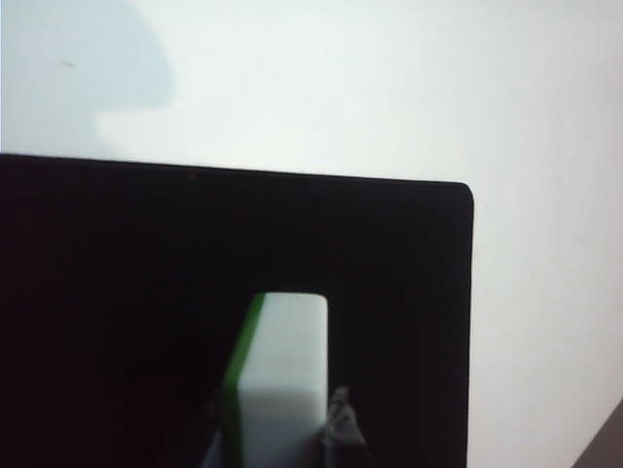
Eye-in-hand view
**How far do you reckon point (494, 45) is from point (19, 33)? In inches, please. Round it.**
approximately 10 inches

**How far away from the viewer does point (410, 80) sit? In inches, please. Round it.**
approximately 9 inches

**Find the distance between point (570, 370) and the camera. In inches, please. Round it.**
approximately 17 inches

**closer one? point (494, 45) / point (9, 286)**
point (9, 286)

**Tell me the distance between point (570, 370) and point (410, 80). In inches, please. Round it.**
approximately 14 inches

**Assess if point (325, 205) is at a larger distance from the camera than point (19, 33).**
yes

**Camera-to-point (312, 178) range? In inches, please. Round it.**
approximately 7 inches

